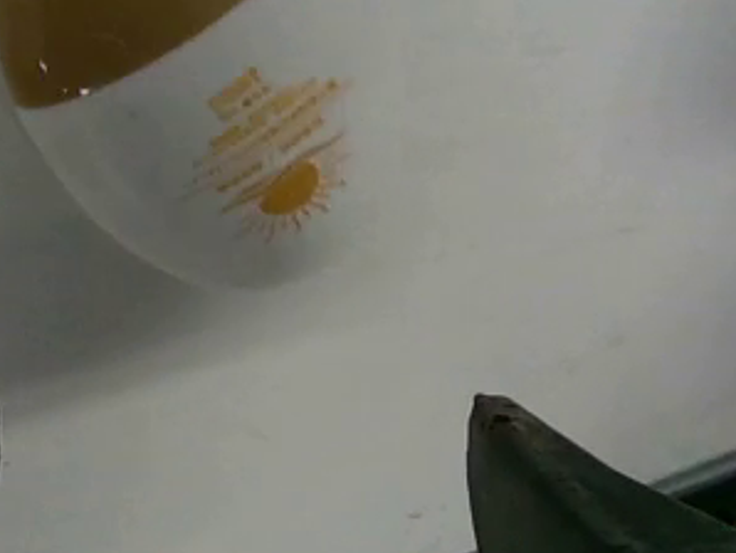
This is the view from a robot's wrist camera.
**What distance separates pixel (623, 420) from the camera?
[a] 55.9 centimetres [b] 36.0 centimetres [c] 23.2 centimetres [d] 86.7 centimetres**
b

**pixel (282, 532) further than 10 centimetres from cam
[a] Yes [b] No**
a

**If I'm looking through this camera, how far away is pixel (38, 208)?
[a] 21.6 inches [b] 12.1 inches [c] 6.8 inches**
c

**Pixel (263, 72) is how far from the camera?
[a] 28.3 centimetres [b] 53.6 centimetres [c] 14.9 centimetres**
c

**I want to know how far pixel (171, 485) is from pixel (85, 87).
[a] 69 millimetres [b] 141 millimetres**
b

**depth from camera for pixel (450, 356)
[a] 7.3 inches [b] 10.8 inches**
b

